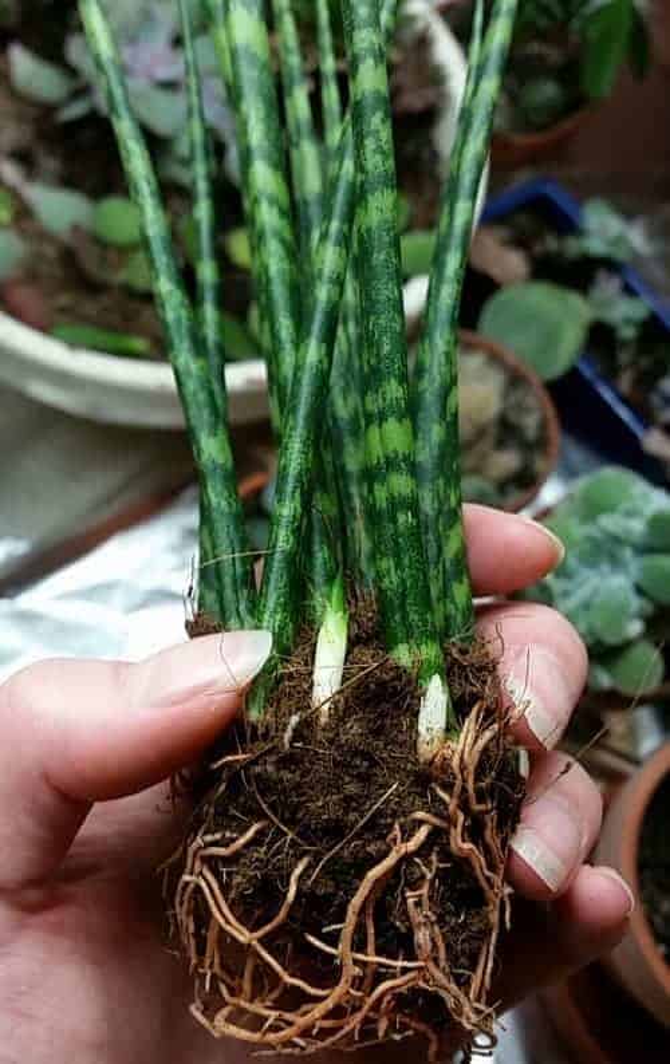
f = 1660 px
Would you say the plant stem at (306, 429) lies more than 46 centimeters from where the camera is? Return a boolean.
false
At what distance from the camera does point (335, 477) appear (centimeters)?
approximately 28.5 centimeters
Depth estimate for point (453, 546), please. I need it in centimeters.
approximately 28.1 centimeters
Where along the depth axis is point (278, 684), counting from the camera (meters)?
approximately 0.261 meters
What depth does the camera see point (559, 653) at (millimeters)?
approximately 305 millimeters
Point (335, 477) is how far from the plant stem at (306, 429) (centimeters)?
approximately 2.5 centimeters
